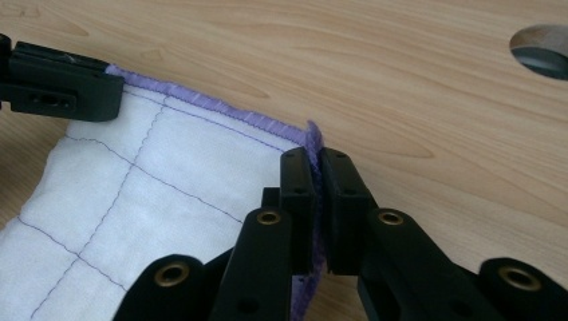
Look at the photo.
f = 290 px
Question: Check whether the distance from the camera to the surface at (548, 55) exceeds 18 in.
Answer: No

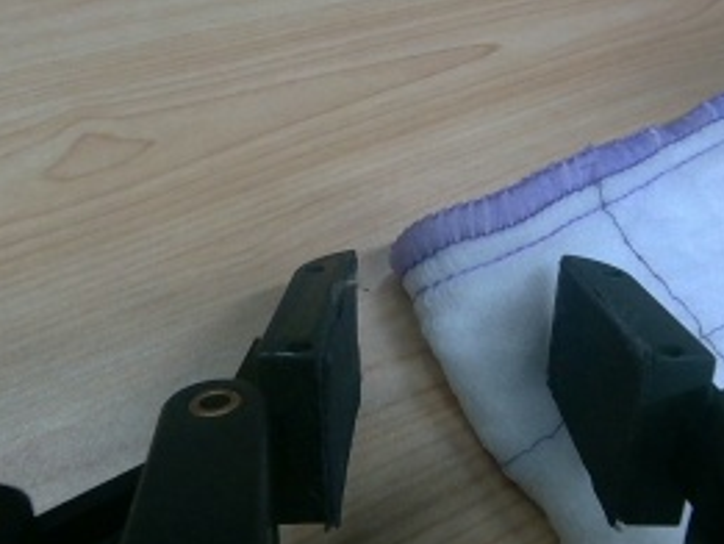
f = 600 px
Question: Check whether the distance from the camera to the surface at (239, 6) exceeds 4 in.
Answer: Yes

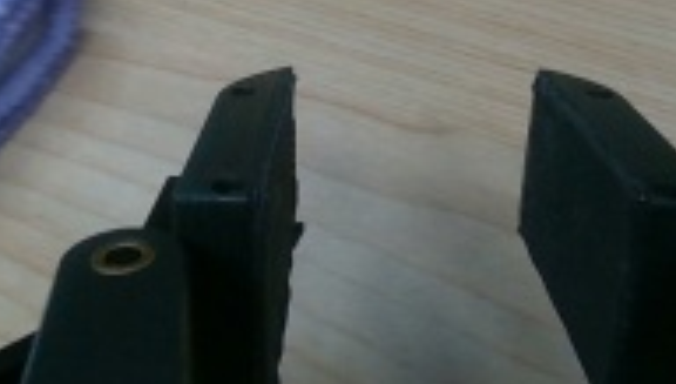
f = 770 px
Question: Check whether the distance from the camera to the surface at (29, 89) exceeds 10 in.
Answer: No

